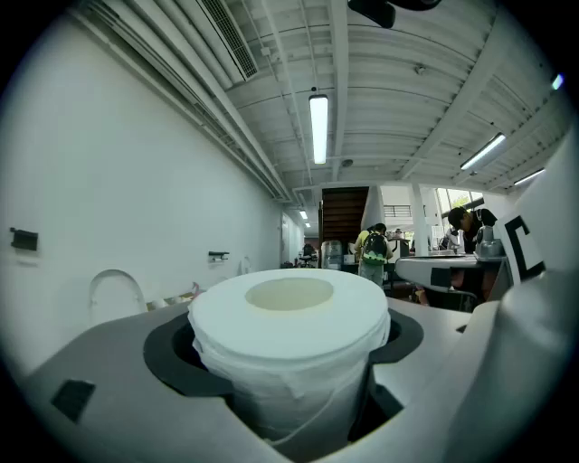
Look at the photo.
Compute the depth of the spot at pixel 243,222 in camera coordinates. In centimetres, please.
Approx. 239 cm.
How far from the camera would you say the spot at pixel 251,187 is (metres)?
Approx. 2.64 m.
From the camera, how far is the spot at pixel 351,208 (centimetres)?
Approx. 401 cm.
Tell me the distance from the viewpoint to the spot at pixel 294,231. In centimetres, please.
Approx. 590 cm.
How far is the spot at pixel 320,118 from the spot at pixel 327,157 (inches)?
Approx. 37 in.
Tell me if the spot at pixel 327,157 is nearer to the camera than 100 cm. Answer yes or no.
No.
